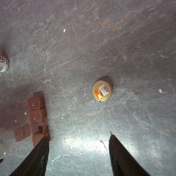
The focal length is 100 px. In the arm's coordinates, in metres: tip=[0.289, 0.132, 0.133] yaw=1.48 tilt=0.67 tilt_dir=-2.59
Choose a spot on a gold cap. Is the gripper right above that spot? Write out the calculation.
Gold cap: at (101, 90)
Spot straight below the gripper: (102, 114)
Offset right in the picture: about 0.002 m
Offset up in the picture: about 0.046 m
Picture right, in the arm's axes = (cos(yaw), sin(yaw)) = (cos(1.48), sin(1.48)) = (0.091, 0.996)
Picture up, in the arm's axes = (-sin(yaw), cos(yaw)) = (-0.996, 0.091)
Move = offset right * picture right + offset up * picture up = 0.002 * (0.091, 0.996) + 0.046 * (-0.996, 0.091) = (-0.046, 0.006) m
Target = tip + move = (0.289, 0.132) + (-0.046, 0.006) = (0.243, 0.138) m
Length of the move = sqrt((-0.046)^2 + 0.006^2) = 0.046 m
Lined up (within 0.02 m)? 0.046 >= 0.02, so no
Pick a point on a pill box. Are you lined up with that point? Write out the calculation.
Pill box: at (37, 112)
Spot straight below the gripper: (102, 114)
Offset right in the picture: about -0.153 m
Offset up in the picture: about -0.004 m
Picture right, in the arm's axes = (cos(yaw), sin(yaw)) = (cos(1.48), sin(1.48)) = (0.091, 0.996)
Picture up, in the arm's axes = (-sin(yaw), cos(yaw)) = (-0.996, 0.091)
Move = offset right * picture right + offset up * picture up = -0.153 * (0.091, 0.996) + (-0.004) * (-0.996, 0.091) = (-0.010, -0.153) m
Target = tip + move = (0.289, 0.132) + (-0.010, -0.153) = (0.279, -0.021) m
Length of the move = sqrt((-0.010)^2 + (-0.153)^2) = 0.153 m
Lined up (within 0.02 m)? 0.153 >= 0.02, so no
